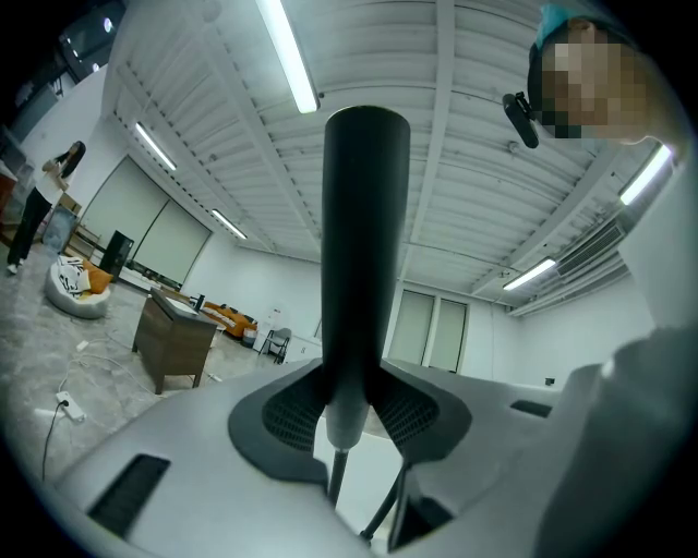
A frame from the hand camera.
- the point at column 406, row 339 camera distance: 3.60 metres.
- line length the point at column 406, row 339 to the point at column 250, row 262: 5.12 metres.
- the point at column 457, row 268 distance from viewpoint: 3.03 metres.
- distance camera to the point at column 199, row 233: 3.97 metres.
